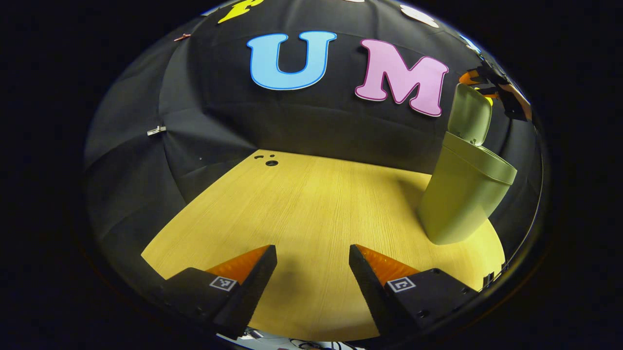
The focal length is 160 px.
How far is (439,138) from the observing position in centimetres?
47.0

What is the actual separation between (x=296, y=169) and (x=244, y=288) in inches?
21.83

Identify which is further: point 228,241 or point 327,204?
point 327,204

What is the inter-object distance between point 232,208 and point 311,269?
0.28m

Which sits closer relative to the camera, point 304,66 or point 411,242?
point 411,242

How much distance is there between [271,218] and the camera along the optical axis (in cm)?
38.1

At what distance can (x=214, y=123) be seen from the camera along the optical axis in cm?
57.5

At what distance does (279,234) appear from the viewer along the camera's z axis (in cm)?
33.8

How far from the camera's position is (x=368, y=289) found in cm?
8.3

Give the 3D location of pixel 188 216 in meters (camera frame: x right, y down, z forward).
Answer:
(-0.359, 0.122, 0.335)

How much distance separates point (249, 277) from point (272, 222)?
0.29 metres

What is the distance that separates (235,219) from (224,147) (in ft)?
1.58

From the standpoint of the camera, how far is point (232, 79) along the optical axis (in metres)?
0.44

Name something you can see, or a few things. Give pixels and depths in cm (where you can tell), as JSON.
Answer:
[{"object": "bin", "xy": [462, 194]}, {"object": "desk", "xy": [311, 204], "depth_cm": 44.0}]

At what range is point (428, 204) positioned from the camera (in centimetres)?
35.6

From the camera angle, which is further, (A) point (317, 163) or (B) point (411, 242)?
(A) point (317, 163)

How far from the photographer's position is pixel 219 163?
0.70 metres

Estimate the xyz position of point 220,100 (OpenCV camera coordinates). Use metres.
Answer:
(-0.401, -0.390, 0.509)
